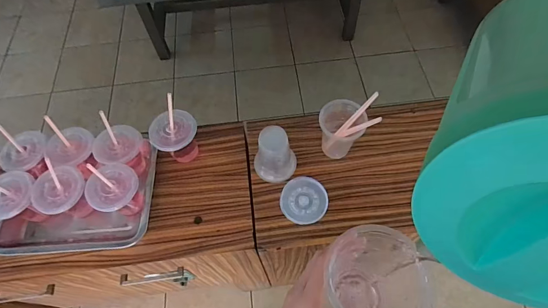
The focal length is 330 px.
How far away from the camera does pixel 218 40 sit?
173.2 cm

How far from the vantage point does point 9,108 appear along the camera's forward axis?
1551 mm

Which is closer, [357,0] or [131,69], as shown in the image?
[357,0]

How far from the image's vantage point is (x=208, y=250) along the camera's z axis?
2.132ft

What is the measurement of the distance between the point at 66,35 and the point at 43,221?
148.1cm

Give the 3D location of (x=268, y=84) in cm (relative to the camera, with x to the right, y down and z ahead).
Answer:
(-2.6, -33.1, 160.0)

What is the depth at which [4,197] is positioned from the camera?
0.611m

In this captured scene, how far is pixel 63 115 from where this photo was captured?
1.507m

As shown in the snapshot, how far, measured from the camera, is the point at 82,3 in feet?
6.052

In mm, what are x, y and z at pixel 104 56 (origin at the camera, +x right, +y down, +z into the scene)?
(-869, -502, 1713)

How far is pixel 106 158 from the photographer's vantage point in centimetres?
64.4

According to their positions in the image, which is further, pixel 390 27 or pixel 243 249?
pixel 390 27

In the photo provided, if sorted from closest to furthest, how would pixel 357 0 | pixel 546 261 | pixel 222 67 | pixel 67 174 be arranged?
pixel 546 261 < pixel 67 174 < pixel 357 0 < pixel 222 67

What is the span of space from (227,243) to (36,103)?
1.431m

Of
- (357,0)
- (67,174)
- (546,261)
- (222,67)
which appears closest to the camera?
(546,261)

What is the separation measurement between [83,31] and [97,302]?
1.395m

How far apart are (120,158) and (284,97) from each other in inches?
39.83

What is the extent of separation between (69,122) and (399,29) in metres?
1.650

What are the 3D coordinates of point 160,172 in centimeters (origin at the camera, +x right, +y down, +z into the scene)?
(-23.6, 3.8, 69.5)

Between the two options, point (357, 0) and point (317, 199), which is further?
point (357, 0)

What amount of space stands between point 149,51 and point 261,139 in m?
1.329

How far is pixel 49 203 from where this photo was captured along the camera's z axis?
0.595 meters

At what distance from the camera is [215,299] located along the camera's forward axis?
3.807ft
